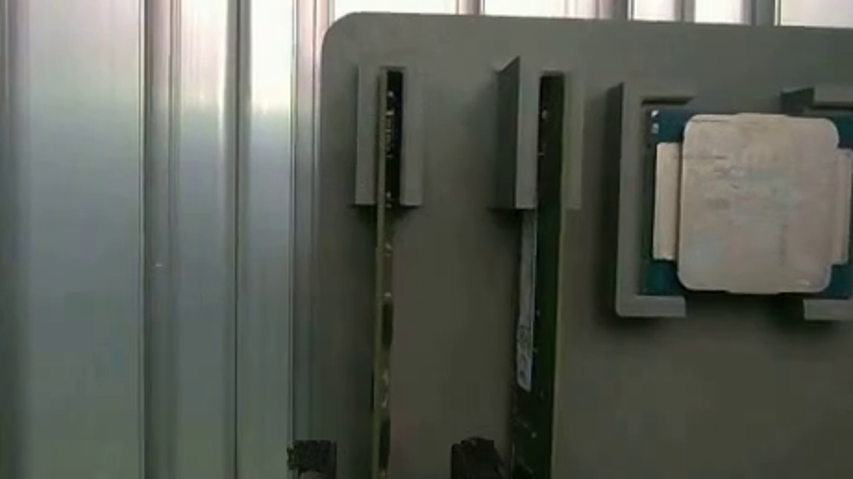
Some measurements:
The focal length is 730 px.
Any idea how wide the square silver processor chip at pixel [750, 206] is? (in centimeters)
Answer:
4 centimeters
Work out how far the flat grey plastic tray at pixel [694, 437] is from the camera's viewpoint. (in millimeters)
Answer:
190 millimeters
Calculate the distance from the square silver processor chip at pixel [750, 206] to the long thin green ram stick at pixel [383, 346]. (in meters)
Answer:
0.09 meters
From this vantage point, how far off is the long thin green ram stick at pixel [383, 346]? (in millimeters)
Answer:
172 millimeters
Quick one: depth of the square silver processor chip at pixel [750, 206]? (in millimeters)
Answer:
175 millimeters
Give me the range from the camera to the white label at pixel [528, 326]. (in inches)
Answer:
7 inches
